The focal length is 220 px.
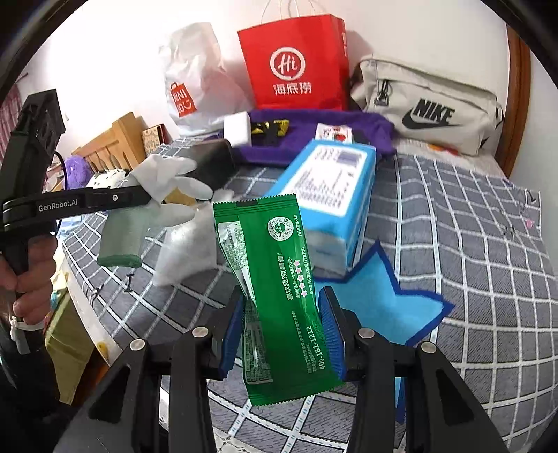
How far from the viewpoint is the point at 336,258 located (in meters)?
0.182

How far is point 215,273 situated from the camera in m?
0.217

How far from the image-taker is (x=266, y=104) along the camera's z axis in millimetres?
472

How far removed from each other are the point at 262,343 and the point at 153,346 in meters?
0.054

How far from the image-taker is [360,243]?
215mm

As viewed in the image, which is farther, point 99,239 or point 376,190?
point 99,239

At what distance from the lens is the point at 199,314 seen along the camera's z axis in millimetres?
190

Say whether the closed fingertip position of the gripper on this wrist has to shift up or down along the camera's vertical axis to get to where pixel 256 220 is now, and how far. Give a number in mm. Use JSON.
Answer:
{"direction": "up", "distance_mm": 46}

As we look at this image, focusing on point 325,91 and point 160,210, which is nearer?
point 160,210

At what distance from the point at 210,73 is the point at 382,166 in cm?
44.6

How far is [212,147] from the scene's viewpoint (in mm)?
300

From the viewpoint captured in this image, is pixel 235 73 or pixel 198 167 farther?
pixel 235 73

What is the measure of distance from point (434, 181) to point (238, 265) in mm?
316

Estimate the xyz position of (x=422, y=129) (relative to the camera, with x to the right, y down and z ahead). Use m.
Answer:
(0.285, -0.222, 0.334)

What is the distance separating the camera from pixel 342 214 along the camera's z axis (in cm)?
17.1

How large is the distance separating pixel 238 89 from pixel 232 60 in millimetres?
155

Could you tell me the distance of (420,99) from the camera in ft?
0.975

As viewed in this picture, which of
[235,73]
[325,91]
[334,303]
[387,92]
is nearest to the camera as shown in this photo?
[334,303]

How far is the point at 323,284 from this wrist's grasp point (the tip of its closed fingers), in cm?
7.1

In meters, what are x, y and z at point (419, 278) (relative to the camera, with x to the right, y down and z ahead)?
(0.127, 0.039, 0.169)

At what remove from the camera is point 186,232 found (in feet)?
0.878

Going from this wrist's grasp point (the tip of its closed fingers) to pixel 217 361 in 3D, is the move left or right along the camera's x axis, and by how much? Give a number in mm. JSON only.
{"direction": "left", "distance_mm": 24}

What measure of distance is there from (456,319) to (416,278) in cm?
5.8

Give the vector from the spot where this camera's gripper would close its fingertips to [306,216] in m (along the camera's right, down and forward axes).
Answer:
(0.018, -0.054, 0.047)

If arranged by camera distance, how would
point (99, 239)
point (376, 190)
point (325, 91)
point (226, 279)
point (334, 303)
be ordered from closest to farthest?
point (334, 303), point (226, 279), point (376, 190), point (99, 239), point (325, 91)

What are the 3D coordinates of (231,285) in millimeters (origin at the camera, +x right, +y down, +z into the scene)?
(-51, 48, 204)

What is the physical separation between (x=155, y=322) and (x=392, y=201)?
1.036 ft
